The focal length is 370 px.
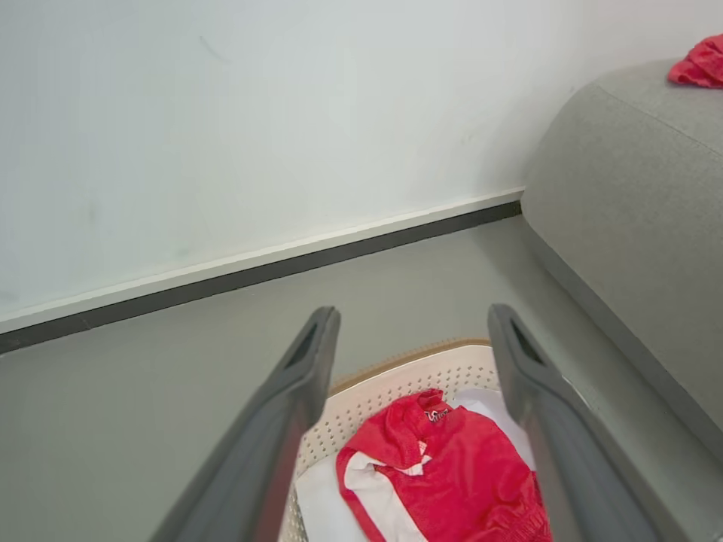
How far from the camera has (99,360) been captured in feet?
1.975

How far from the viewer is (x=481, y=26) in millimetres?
506

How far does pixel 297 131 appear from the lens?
1.752 feet

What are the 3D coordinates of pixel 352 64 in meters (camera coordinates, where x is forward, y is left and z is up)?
(0.496, 0.011, 0.272)

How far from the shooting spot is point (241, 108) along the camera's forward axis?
1.624ft

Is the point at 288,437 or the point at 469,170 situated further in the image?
the point at 469,170

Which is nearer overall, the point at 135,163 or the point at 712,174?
the point at 712,174

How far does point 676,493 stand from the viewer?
39.1 centimetres

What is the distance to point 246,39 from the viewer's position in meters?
0.446

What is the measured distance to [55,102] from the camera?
0.435m

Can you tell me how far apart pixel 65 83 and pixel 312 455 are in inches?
18.98

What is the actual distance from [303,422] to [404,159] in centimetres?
58.2

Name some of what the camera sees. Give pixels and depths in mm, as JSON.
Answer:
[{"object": "red jersey", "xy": [451, 470], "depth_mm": 367}, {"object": "basket", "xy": [405, 359], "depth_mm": 386}]

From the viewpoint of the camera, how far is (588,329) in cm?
56.8

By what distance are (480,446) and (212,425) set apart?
36.1 cm

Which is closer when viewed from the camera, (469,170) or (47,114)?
(47,114)

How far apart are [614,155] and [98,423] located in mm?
767

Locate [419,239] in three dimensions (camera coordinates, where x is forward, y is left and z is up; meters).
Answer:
(0.740, -0.117, 0.065)
